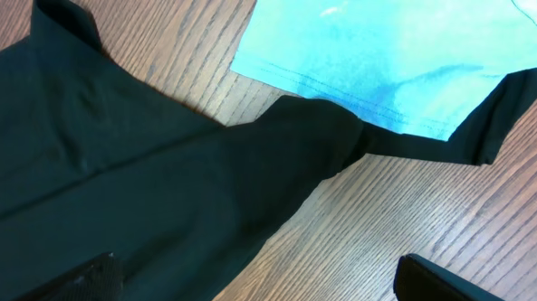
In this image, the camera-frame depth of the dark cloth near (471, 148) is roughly 22.6 centimeters.
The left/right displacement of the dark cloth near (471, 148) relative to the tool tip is 16.4 centimeters right.
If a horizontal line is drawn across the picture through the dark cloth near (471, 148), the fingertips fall below it.
